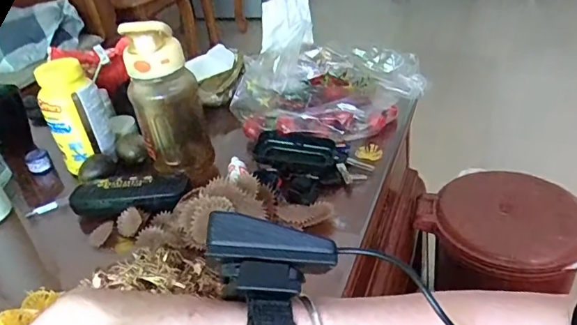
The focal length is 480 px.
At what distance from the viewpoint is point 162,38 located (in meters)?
0.581

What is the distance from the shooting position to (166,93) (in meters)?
0.626

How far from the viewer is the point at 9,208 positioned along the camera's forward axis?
2.159 feet

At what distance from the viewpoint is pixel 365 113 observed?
2.194 ft

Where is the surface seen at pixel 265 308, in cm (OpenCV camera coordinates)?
(-1.1, 7.3, 24.0)

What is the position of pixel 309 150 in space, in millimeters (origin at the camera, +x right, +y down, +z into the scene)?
(29, -17, 662)

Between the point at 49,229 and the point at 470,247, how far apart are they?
2.246ft

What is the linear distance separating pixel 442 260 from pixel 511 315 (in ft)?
1.898

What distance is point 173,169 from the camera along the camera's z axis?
65.5cm

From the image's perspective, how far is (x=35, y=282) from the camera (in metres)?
0.725

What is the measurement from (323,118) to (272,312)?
46.3cm

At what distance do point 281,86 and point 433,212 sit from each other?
368 mm

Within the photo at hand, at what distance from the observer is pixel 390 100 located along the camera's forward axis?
0.738 meters

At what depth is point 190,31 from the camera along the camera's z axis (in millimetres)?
2630

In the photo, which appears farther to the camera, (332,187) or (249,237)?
(332,187)

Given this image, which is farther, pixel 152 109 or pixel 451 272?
pixel 451 272

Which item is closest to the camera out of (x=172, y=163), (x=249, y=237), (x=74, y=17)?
(x=249, y=237)

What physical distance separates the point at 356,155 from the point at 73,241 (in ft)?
1.583

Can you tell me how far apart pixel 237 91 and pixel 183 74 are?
0.129m

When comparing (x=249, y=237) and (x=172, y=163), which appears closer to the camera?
(x=249, y=237)

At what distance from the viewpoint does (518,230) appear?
0.768m

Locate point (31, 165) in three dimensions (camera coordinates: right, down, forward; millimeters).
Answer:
(-397, 5, 738)

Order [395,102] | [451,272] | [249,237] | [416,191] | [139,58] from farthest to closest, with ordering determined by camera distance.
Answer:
[416,191] > [451,272] > [395,102] > [139,58] > [249,237]
